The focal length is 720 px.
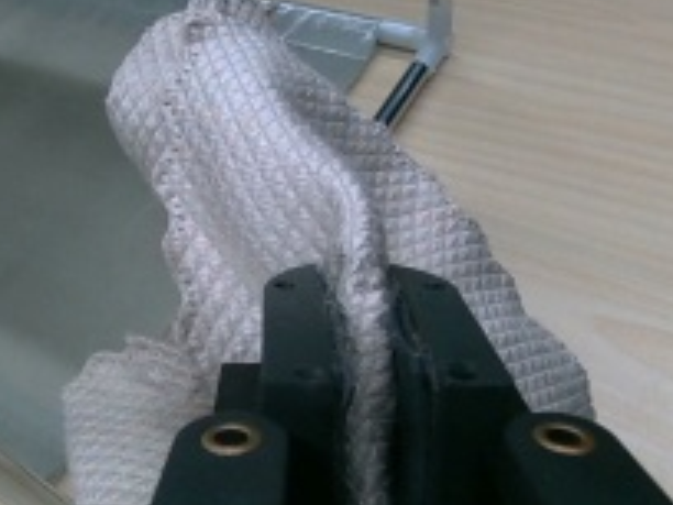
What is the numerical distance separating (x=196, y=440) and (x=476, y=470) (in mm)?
29

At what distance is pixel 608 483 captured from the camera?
6.4 centimetres

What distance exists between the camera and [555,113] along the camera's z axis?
0.319m

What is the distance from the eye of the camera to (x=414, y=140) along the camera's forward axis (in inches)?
12.48

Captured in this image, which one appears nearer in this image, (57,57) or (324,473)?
(324,473)

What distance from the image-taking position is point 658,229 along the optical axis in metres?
0.276

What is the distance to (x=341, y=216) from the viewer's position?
0.337 feet

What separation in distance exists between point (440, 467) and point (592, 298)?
202 millimetres

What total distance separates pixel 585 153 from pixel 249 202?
224mm

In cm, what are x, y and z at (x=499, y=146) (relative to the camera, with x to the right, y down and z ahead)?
(6.8, -4.4, 31.0)

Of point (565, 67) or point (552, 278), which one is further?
point (565, 67)

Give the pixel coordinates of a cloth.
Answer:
[285, 163]

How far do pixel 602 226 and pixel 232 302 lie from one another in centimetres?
20.6

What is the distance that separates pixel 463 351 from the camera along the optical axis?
8.0 centimetres

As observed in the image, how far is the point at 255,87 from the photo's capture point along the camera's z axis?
125 millimetres

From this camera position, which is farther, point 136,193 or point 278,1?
point 278,1

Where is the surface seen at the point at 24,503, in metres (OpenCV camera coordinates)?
(-0.100, 0.081, 0.221)

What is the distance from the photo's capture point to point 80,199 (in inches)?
12.25
